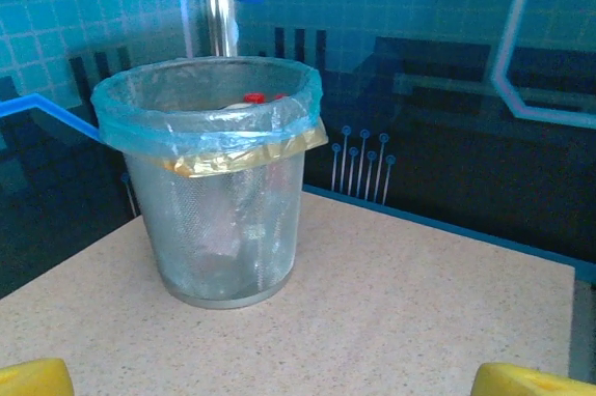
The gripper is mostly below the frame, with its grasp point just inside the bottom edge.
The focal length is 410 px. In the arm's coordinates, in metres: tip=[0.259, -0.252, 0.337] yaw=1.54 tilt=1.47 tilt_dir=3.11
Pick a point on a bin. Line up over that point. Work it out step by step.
Bin: pixel (216, 168)
Spot straight below the gripper: below the picture
Offset right in the picture ≈ -0.059 m
Offset up in the picture ≈ 0.330 m
Picture right, in the arm's axes = (cos(yaw), sin(yaw)) = (cos(1.54), sin(1.54)) = (0.031, 1.000)
Picture up, in the arm's axes = (-sin(yaw), cos(yaw)) = (-1.000, 0.031)
Move = offset right * picture right + offset up * picture up = -0.059 * (0.031, 1.000) + 0.330 * (-1.000, 0.031) = (-0.332, -0.049) m
Target = tip + move = (0.259, -0.252) + (-0.332, -0.049) = (-0.073, -0.301) m
Length of the move = sqrt((-0.332)^2 + (-0.049)^2) = 0.336 m
Lined up to begin with (within 0.02 m)? 0.336 >= 0.02, so no
